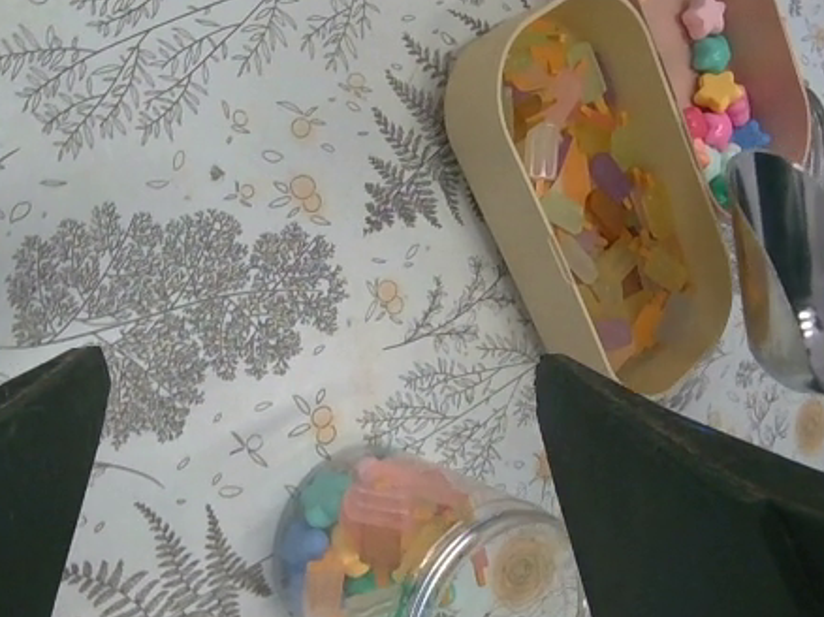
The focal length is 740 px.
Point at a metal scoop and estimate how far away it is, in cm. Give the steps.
Location: (811, 315)
Edges: (792, 165), (820, 392)
Span in pixels = sqrt((820 - 792)**2 + (392 - 165)**2) = 229 px
Physical span ~ 9.7 cm
Depth = focal length * physical span / span in pixels = 740 * 9.7 / 229 = 31.3 cm
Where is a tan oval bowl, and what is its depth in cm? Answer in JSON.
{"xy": [593, 14], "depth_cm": 33.5}
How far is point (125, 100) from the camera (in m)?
0.267
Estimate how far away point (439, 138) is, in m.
0.333
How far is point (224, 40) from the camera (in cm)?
28.4
